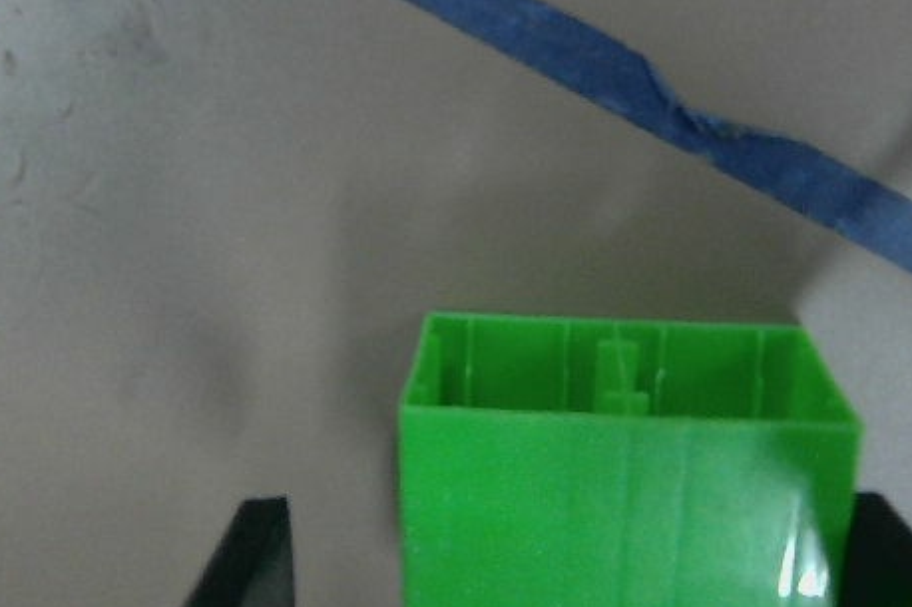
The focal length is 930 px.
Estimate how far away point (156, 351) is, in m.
0.162
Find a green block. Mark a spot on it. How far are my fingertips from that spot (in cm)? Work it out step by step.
Where the fingertips would meet: pixel (556, 520), depth ≈ 16.0 cm
Green block: pixel (636, 484), depth ≈ 12.7 cm
Forward = object depth - fingertip depth = 12.7 - 16.0 = -3.3 cm
Right of the fingertips ≈ 0.9 cm
Down from the fingertips ≈ -1.7 cm
Straight-line distance = √(forward² + right² + down²) = √((-3.3)² + 0.9² + (-1.7)²) = 3.8 cm
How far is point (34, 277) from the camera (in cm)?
16.0
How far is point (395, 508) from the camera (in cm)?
16.7
